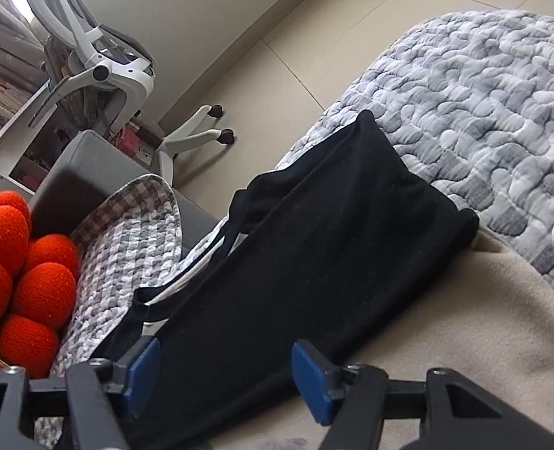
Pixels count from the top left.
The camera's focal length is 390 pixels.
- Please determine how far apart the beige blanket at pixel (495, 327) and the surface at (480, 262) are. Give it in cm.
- 3.1 cm.
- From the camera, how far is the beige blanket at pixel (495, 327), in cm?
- 14.8 cm.
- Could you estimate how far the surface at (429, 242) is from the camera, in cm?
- 18.1 cm.
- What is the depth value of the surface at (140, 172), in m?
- 0.852 m.
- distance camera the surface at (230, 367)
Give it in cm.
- 24.4 cm.
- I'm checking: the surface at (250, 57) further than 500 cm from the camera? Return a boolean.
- False
